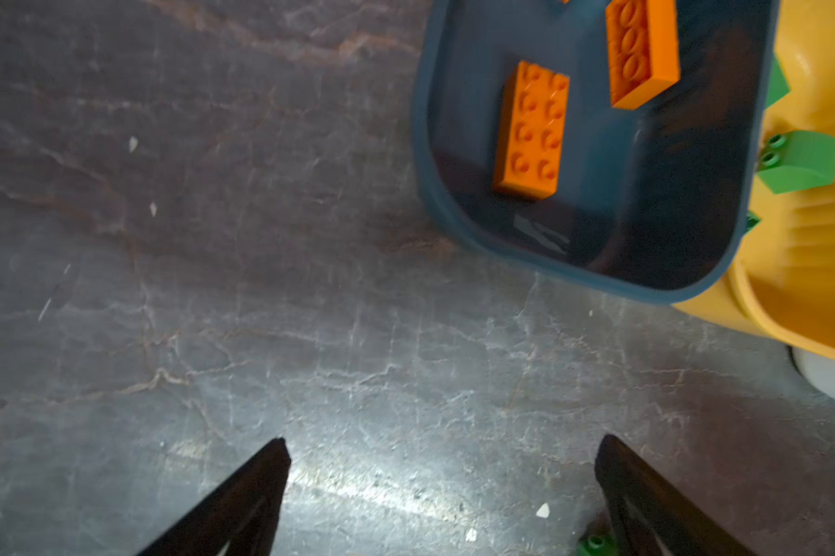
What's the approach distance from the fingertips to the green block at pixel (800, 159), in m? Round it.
0.17

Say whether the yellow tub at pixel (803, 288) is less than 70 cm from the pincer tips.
yes

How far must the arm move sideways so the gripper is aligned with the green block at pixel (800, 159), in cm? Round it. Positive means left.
-26

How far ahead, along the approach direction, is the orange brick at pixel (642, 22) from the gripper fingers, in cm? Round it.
17

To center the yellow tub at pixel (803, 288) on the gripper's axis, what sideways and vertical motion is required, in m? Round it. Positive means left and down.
-0.28, 0.03

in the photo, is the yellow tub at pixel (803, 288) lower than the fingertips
no

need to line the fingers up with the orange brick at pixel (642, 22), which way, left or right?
right

